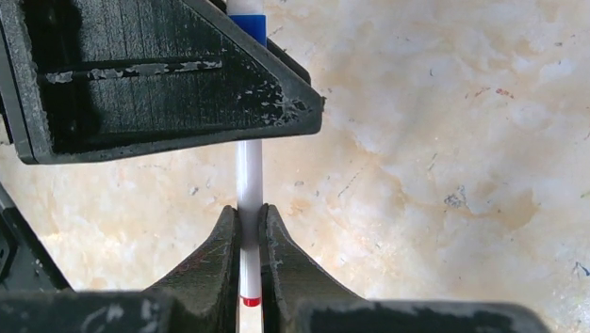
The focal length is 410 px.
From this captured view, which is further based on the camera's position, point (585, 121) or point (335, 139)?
point (335, 139)

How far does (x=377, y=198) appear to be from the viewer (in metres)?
0.226

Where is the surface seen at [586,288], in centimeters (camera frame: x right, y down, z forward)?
(12.5, 5.2, 18.3)

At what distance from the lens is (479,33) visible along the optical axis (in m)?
0.201

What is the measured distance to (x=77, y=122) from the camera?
0.110 meters

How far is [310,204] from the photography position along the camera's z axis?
0.803 feet

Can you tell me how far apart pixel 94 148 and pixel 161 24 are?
3.9cm

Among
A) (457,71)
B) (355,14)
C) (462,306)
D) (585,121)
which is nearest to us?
(462,306)

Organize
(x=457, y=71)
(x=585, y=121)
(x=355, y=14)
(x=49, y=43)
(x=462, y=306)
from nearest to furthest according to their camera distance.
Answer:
(x=462, y=306) → (x=49, y=43) → (x=585, y=121) → (x=457, y=71) → (x=355, y=14)

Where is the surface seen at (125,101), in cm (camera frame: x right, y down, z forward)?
(-4.8, -1.9, 11.3)

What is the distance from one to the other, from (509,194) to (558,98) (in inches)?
1.86

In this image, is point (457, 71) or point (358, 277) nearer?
point (457, 71)

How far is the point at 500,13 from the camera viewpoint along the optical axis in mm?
196

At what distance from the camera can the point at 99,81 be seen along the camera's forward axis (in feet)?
0.359

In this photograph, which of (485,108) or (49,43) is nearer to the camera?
(49,43)

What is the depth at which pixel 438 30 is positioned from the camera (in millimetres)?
210

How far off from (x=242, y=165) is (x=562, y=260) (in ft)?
0.494

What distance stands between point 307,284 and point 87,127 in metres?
0.077

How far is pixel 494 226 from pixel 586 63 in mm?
81

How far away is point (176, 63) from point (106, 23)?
0.069 ft

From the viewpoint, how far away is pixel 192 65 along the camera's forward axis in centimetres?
11.3

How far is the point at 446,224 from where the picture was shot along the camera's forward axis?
8.25 inches

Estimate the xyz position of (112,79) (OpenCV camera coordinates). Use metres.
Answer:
(-0.051, -0.024, 0.110)
